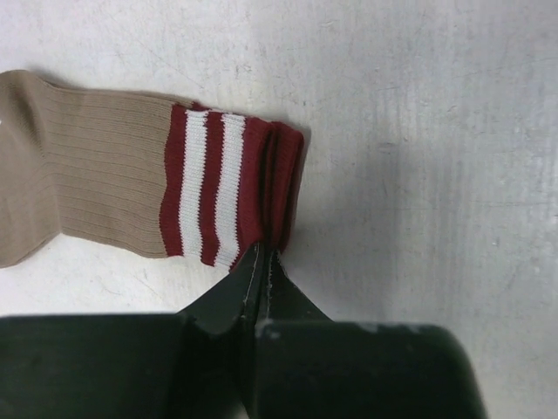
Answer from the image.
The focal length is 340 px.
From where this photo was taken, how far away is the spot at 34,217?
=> 22.7 cm
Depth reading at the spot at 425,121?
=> 11.4 cm
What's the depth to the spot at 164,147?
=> 16.3 cm
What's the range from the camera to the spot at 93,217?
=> 19.8 cm
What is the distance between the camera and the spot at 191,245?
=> 17.0 cm
